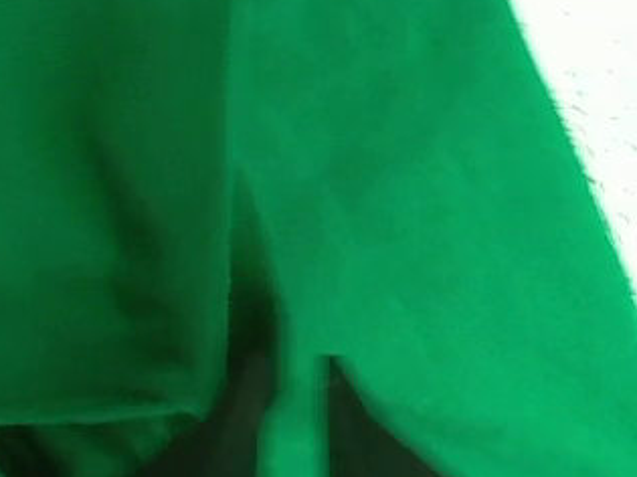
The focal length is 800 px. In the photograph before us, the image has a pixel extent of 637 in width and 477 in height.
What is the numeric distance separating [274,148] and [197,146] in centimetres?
1.7

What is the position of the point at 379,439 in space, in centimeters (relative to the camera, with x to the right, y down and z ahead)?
(0.8, 2.6, 10.0)

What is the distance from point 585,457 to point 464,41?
116 mm

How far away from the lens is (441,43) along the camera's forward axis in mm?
152

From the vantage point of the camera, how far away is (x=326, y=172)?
0.502 ft

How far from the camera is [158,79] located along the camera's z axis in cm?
13.3

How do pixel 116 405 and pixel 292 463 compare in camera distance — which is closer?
pixel 116 405

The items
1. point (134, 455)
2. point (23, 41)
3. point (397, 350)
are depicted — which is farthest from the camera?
point (397, 350)

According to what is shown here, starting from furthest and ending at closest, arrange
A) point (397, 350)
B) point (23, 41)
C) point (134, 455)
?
point (397, 350)
point (134, 455)
point (23, 41)

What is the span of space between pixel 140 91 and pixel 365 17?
0.141 ft

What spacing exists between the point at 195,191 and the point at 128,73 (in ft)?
0.074

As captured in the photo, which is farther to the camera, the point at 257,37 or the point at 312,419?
the point at 312,419

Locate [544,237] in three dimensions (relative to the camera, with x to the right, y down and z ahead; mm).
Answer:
(50, 0, 176)

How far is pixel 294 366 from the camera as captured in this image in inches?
6.55

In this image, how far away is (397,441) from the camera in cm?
10.0

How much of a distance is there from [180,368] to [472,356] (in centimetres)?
6.8

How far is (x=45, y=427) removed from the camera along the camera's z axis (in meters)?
0.145

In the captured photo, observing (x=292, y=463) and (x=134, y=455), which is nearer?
(x=134, y=455)

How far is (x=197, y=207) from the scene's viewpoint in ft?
0.459

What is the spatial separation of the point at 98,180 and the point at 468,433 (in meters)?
0.106

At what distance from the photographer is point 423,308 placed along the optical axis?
171 millimetres

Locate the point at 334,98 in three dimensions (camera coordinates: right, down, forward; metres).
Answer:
(0.003, -0.026, 0.149)

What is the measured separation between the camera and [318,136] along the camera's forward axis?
0.150m
